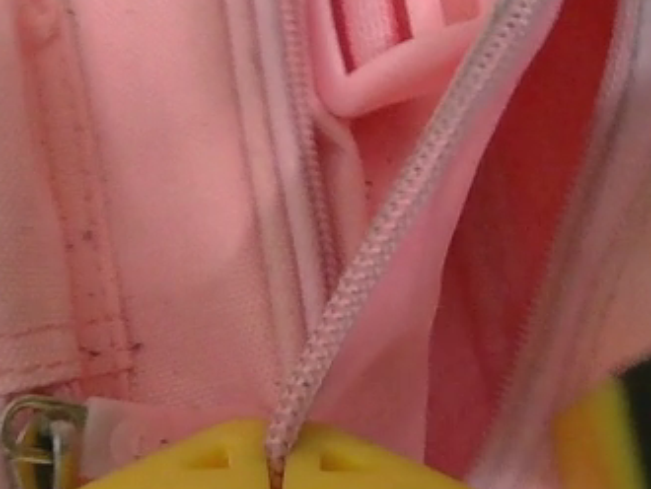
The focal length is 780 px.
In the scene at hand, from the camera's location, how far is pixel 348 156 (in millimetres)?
113

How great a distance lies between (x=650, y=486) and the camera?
0.093m

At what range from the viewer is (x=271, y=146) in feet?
0.363

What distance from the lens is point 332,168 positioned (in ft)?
0.371

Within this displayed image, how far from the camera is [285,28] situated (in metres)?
0.112

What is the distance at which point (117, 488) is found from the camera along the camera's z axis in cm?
7.6
